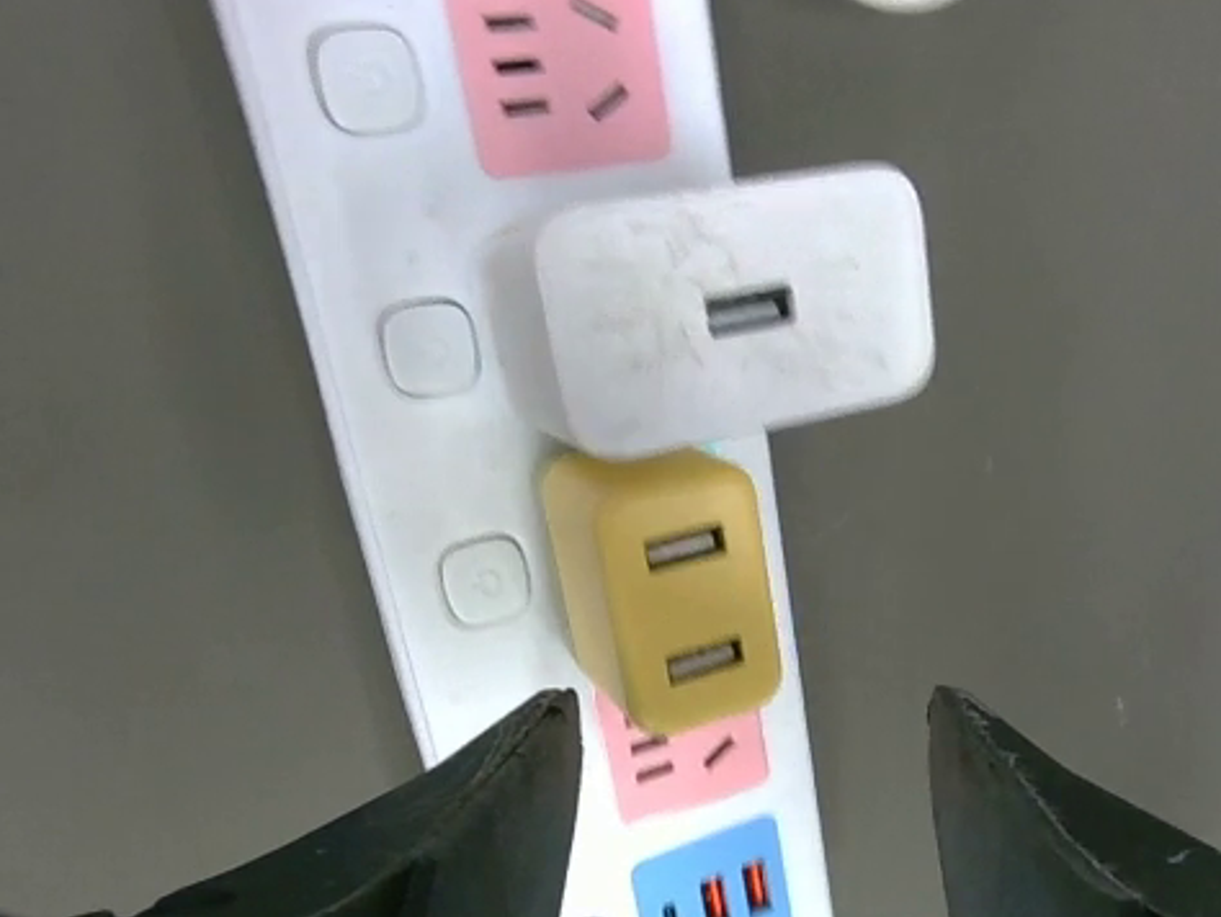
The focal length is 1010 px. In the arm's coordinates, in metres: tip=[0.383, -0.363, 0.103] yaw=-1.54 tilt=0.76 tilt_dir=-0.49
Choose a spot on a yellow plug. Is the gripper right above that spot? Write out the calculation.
Yellow plug: pixel (663, 596)
Spot straight below the gripper: (721, 690)
Error right in the picture ~ -0.010 m
Error up in the picture ~ 0.016 m
Picture right, in the arm's axes = (cos(yaw), sin(yaw)) = (cos(-1.54), sin(-1.54)) = (0.031, -1.000)
Picture up, in the arm's axes = (-sin(yaw), cos(yaw)) = (1.000, 0.031)
Move = error right * picture right + error up * picture up = -0.010 * (0.031, -1.000) + 0.016 * (1.000, 0.031) = (0.016, 0.010) m
New position = tip + move = (0.383, -0.363) + (0.016, 0.010) = (0.399, -0.353) m
Length of the move = sqrt(0.016**2 + 0.010**2) = 0.019 m
Lined up (within 0.02 m)? 0.019 < 0.02, so yes
